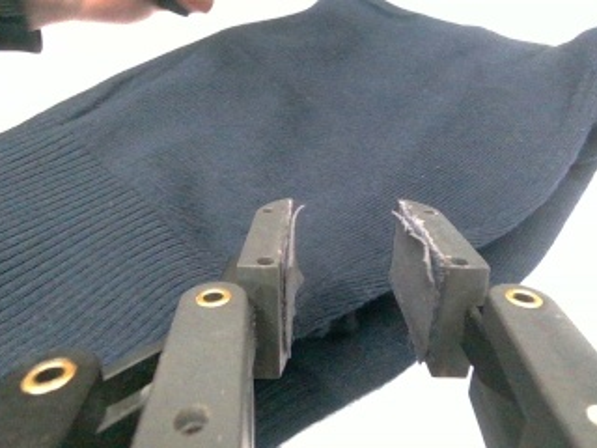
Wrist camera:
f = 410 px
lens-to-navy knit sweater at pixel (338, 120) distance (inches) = 9
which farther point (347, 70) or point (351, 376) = point (347, 70)
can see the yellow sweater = nope
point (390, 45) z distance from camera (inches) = 11
